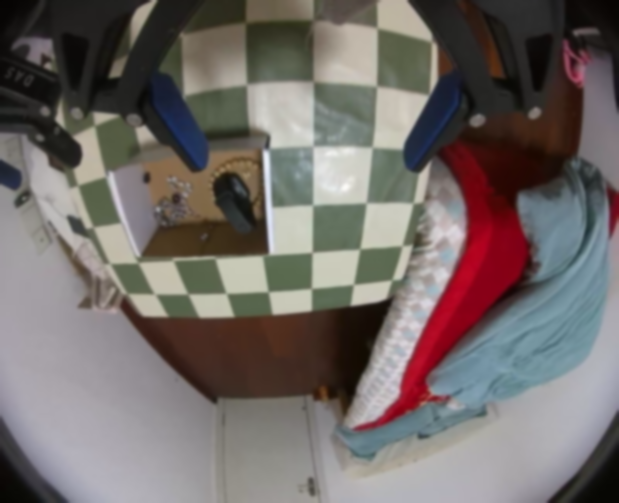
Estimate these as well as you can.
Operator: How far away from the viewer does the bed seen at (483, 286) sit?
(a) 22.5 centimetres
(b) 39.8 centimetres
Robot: (b)
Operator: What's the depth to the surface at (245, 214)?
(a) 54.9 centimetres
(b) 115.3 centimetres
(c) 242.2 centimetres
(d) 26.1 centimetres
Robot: (d)
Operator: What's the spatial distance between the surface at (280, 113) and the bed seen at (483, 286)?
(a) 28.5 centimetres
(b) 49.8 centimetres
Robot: (b)
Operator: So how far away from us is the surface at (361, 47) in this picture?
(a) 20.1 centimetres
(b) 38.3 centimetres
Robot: (a)
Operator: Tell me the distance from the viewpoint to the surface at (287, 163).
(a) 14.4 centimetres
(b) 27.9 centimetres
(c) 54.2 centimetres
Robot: (b)
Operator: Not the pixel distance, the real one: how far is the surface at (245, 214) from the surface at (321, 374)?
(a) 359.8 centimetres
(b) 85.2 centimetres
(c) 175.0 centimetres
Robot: (c)
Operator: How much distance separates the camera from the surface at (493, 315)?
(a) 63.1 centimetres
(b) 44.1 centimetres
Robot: (b)
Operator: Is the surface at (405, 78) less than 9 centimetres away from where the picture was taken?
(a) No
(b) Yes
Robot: (a)
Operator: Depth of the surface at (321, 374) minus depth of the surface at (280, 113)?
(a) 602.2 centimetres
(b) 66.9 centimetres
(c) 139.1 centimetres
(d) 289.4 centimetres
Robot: (c)
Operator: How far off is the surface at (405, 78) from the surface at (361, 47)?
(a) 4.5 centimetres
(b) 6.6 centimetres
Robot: (b)
